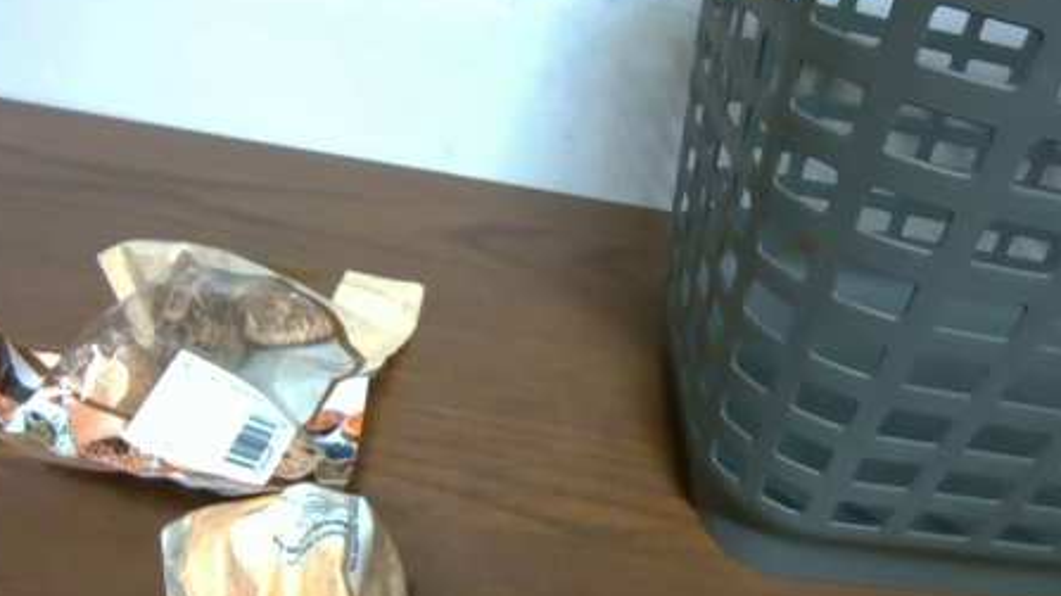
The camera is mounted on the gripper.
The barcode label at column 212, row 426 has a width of 1.9 inches.
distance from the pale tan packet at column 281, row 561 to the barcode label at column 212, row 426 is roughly 3.3 inches
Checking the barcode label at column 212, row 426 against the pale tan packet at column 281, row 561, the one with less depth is the pale tan packet.
